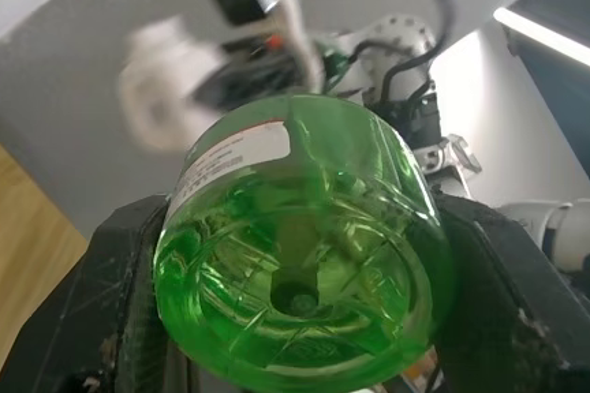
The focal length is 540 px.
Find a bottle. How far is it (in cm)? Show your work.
Position in the image: (302, 272)
Edges: (154, 278), (437, 217)
Size in the image = √((437 − 154)² + (278 − 217)²) = 289 px
True size ≈ 4.0 cm
Depth = focal length × true size ÷ size in the image = 540 × 4.0 ÷ 289 = 7.5 cm
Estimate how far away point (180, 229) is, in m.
0.075
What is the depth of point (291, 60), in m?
0.307
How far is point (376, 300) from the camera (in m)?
0.077
